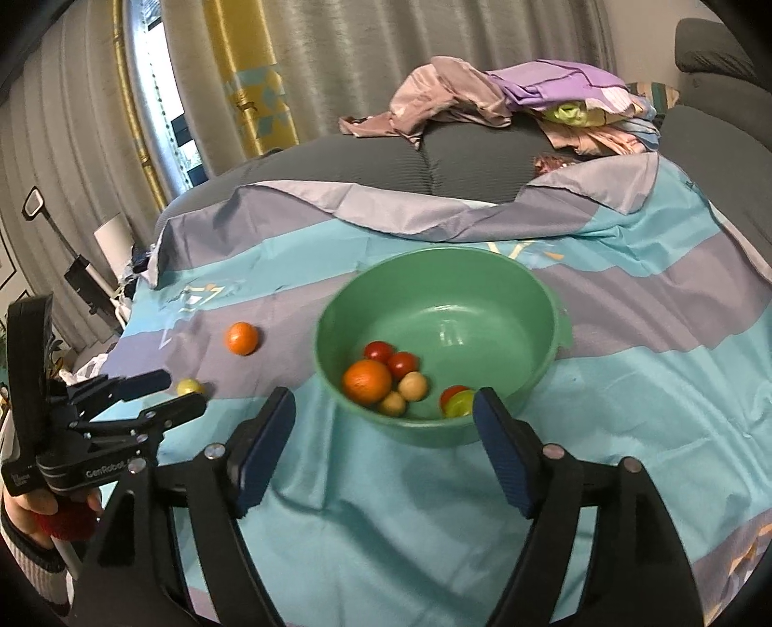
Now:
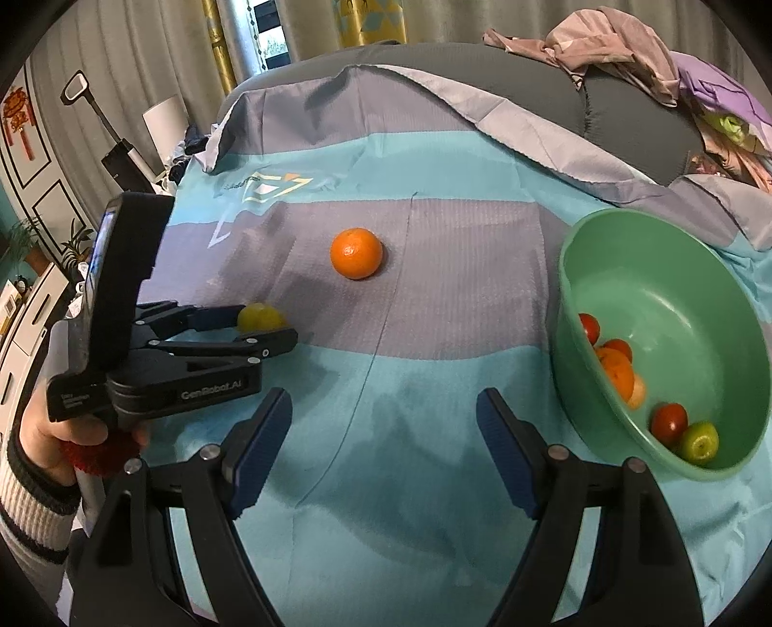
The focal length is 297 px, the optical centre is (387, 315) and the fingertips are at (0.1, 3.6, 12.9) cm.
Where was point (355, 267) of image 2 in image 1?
[240, 348]
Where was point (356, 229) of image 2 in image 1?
[237, 323]
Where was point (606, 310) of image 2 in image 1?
[408, 333]
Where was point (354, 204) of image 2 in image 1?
[241, 304]
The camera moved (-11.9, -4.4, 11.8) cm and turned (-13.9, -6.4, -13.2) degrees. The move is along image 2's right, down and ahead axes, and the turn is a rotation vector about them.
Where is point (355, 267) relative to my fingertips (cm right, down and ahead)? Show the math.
Same point in image 1: (240, 348)
Lens distortion: too large to triangulate
Depth by eye ~ 24.3 cm
Right of the camera = (x - centre x) * depth / focal length = (355 - 387) * 24.3 / 297 = -2.6 cm
Down from the camera = (y - centre y) * depth / focal length = (267 - 315) * 24.3 / 297 = -3.9 cm
From the fingertips = (right, down, depth) - fingertips = (-2.6, -3.9, 24.3) - (0.1, 3.6, 12.9) = (-2.7, -7.5, 11.4) cm
Between the fingers? no
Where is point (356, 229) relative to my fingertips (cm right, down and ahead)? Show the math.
Same point in image 1: (237, 323)
Lens distortion: too large to triangulate
Depth by eye ~ 24.6 cm
Right of the camera ~ -2.7 cm
Down from the camera ~ -7.4 cm
From the fingertips = (right, down, depth) - fingertips = (-2.7, -7.4, 24.6) - (0.1, 3.6, 12.9) = (-2.8, -11.0, 11.7) cm
Between the fingers? no
